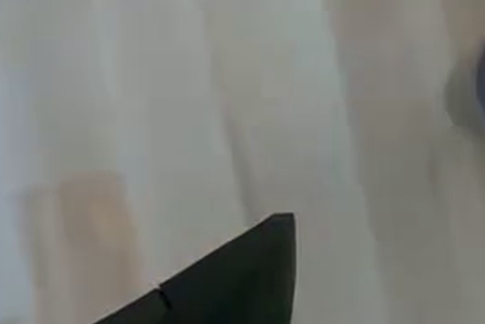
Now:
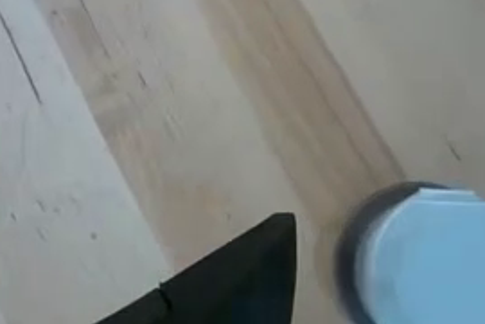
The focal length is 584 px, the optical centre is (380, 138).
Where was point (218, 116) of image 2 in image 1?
out of view
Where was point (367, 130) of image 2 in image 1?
out of view
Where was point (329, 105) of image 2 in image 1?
out of view
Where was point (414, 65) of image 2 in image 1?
out of view
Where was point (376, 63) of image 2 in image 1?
out of view
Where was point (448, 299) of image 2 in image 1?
out of view
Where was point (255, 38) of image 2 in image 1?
out of view
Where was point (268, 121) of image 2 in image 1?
out of view
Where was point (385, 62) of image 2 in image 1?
out of view
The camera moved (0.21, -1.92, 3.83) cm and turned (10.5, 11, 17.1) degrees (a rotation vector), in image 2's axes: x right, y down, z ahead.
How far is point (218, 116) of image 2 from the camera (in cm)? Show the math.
In image 1: out of view, so can't triangulate
Depth by eye ≈ 18.5 cm
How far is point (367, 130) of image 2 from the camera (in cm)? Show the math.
In image 1: out of view, so can't triangulate
Depth by eye ≈ 19.2 cm
